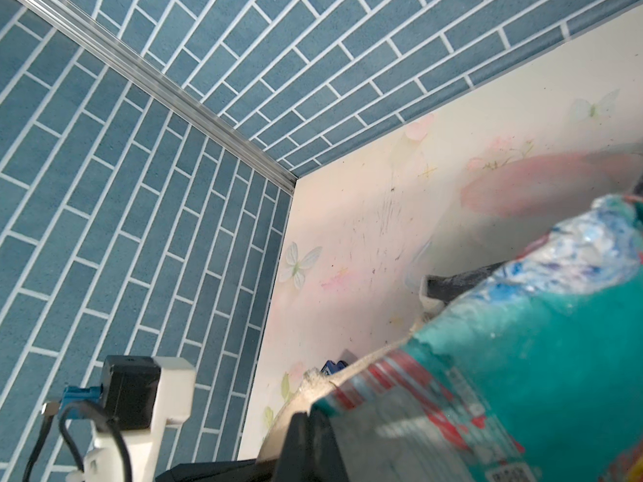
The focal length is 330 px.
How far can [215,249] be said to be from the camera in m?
0.654

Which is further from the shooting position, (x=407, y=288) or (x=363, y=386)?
(x=407, y=288)

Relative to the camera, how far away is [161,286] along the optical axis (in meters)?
0.562

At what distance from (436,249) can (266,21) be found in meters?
0.407

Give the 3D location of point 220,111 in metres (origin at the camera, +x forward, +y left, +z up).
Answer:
(0.675, 0.212, 0.251)

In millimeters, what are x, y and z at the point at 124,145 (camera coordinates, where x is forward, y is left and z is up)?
(563, 349, 157)

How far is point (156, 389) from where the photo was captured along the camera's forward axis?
168mm

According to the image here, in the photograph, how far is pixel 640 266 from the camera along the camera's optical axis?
101mm

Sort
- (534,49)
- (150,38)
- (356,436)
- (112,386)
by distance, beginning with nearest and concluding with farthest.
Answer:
(356,436)
(112,386)
(534,49)
(150,38)

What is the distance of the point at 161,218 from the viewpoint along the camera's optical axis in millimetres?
585

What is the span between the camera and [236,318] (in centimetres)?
65.9

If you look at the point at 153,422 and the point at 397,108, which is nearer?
the point at 153,422

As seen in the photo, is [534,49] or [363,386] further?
[534,49]

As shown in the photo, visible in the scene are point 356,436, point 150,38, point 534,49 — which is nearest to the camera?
point 356,436

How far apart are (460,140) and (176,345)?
55.6cm

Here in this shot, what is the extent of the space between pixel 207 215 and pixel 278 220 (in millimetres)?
188

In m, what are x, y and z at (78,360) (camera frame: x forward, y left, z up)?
(0.456, 0.351, -0.162)

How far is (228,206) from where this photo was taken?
697 millimetres

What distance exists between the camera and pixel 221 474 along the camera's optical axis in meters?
0.194

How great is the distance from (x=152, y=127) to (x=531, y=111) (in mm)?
615

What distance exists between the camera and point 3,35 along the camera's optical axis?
46.7 centimetres

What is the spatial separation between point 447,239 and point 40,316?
56.2 cm

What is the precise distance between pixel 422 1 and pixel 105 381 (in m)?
0.528
